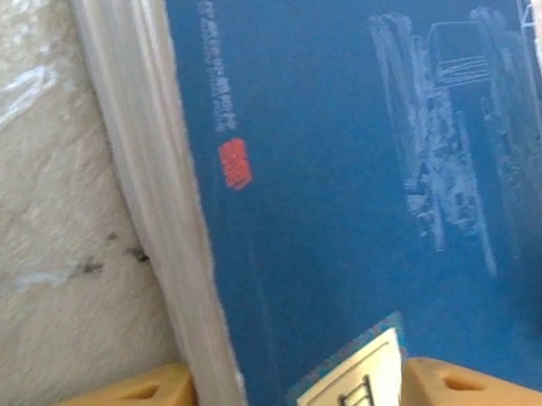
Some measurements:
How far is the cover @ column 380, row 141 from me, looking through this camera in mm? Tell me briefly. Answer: 109 mm.
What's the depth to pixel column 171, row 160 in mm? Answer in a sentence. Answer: I'd say 81 mm.
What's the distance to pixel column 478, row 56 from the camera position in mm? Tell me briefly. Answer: 137 mm from the camera.
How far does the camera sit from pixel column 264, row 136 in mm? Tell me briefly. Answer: Roughly 91 mm.
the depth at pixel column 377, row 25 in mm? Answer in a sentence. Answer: The depth is 111 mm.
